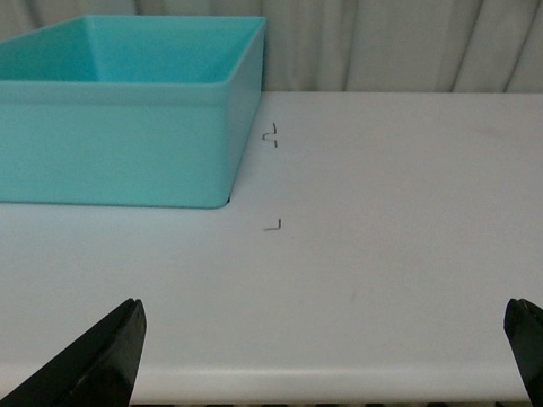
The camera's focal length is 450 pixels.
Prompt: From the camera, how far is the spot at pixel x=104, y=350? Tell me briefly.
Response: Maybe 3.2 in.

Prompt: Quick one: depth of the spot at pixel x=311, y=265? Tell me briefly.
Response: Close to 13.2 in.

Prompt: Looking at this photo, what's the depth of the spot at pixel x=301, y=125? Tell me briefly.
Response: Close to 22.5 in.

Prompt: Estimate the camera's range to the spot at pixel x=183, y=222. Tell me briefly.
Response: 15.1 in, roughly.

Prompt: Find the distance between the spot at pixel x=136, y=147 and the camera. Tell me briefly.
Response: Maybe 14.2 in.

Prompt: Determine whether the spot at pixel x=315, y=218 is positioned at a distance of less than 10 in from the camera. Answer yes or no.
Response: No.

